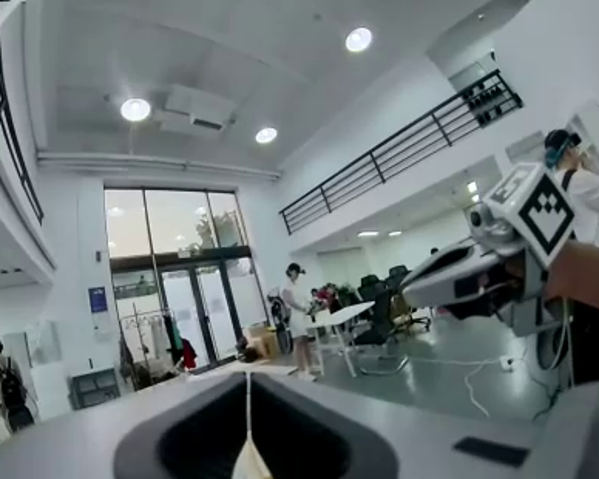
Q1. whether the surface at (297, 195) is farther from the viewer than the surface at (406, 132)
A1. Yep

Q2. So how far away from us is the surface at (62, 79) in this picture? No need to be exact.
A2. The surface at (62, 79) sits about 234 centimetres away.

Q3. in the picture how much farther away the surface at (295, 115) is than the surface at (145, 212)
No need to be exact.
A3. About 159 centimetres.

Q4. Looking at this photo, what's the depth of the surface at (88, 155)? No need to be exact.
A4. It's about 317 centimetres away.

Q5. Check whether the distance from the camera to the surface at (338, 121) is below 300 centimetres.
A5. Nope

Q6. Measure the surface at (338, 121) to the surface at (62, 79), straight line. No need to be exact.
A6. Roughly 605 centimetres.

